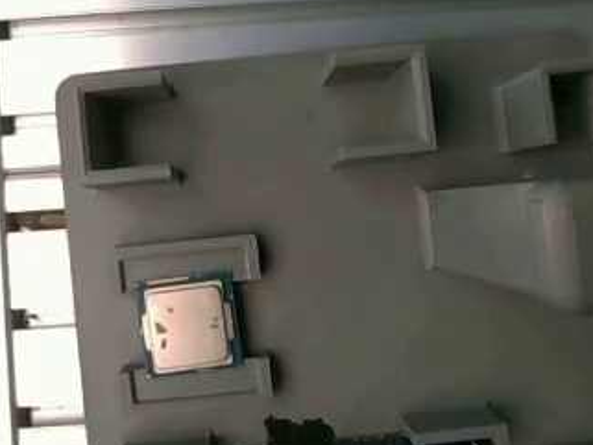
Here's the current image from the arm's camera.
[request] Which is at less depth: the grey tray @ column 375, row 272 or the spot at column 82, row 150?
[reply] the spot at column 82, row 150
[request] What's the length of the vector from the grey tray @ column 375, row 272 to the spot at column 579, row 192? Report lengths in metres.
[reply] ~0.144 m
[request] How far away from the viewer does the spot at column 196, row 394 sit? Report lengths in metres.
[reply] ~0.285 m
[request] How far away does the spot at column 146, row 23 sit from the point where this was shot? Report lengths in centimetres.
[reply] ~29.7 cm
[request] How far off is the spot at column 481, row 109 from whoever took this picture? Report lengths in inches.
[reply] ~11.8 in
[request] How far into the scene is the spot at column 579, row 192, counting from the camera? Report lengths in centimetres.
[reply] ~16.0 cm
